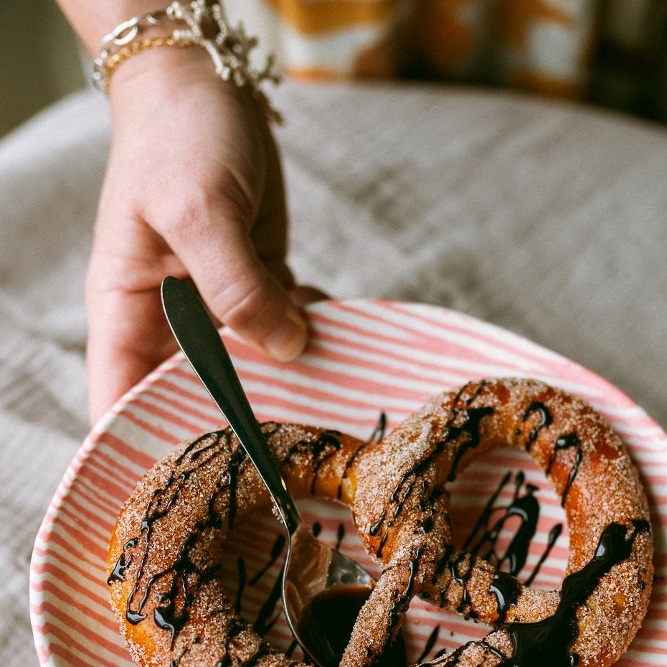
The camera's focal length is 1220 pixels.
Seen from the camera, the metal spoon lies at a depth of 38 cm.
